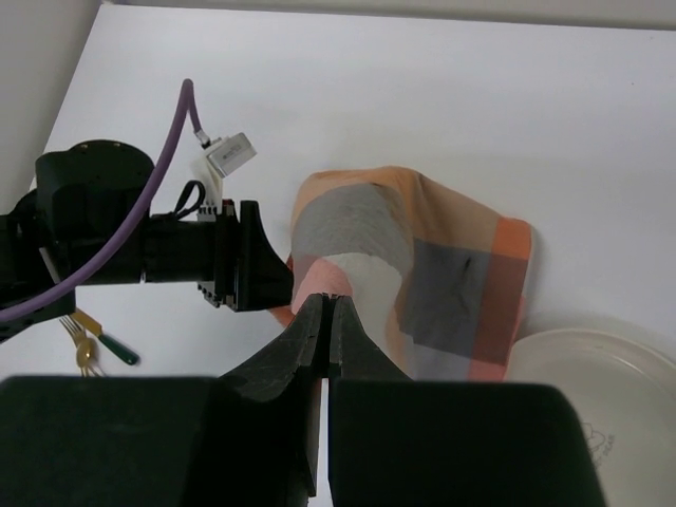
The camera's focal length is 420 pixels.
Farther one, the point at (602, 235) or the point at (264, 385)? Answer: the point at (602, 235)
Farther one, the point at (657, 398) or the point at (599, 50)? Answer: the point at (599, 50)
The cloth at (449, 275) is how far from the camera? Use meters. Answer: 0.423 m
